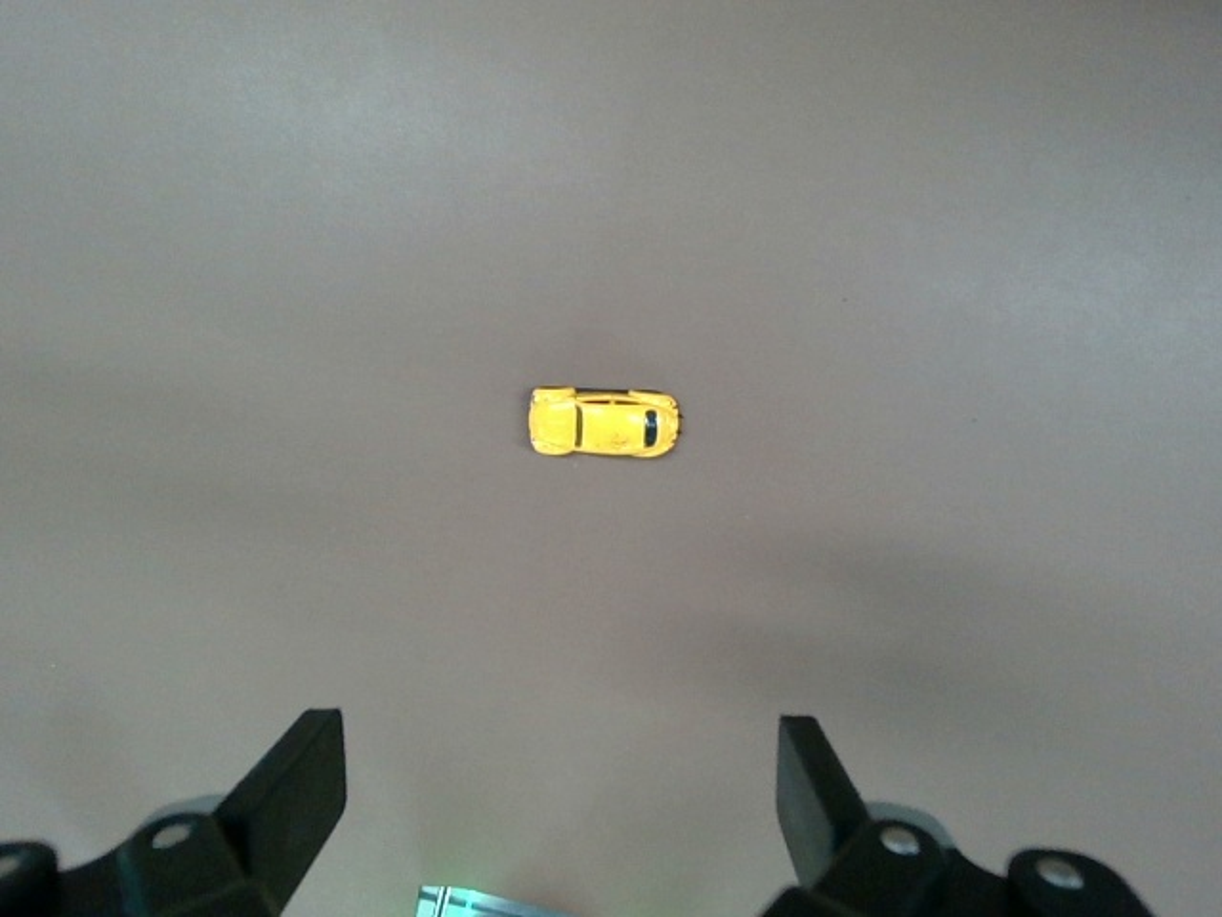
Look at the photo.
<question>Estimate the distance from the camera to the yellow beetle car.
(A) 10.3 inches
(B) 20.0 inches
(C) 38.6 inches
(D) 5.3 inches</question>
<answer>(B) 20.0 inches</answer>
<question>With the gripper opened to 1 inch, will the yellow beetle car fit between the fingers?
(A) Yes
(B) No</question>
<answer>(B) No</answer>
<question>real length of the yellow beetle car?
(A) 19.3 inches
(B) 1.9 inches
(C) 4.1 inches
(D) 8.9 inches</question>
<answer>(C) 4.1 inches</answer>
